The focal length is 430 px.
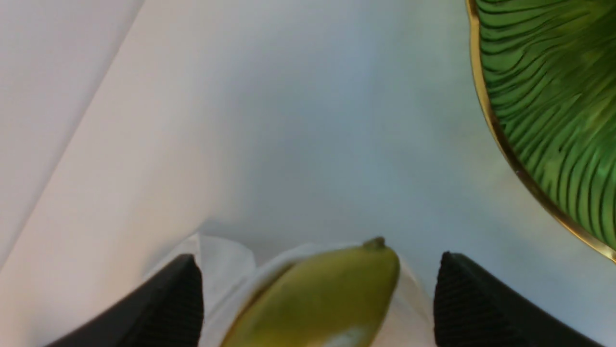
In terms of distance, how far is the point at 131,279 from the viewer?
9.04 inches

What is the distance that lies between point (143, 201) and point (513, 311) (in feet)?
0.638

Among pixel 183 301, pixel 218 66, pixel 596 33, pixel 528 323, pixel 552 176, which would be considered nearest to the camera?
pixel 528 323

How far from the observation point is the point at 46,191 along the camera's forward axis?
24.7cm

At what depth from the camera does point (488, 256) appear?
0.613 feet

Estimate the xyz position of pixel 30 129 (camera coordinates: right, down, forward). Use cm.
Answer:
(-14.9, -2.6, 23.3)

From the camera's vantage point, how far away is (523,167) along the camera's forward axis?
0.153 meters

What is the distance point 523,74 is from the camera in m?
0.165

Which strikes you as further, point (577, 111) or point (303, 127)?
point (303, 127)

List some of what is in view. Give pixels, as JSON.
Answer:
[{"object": "banana", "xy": [317, 299]}]

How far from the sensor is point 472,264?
107 mm

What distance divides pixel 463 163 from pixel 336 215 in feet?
0.203

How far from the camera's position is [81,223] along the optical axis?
0.240m

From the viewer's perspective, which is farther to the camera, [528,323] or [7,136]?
[7,136]

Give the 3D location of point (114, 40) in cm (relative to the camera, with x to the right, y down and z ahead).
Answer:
(-10.5, -7.4, 23.5)

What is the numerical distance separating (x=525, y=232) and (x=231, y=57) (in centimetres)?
16.0

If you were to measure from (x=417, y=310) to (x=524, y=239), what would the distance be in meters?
0.054

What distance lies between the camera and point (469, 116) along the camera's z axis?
19.3cm
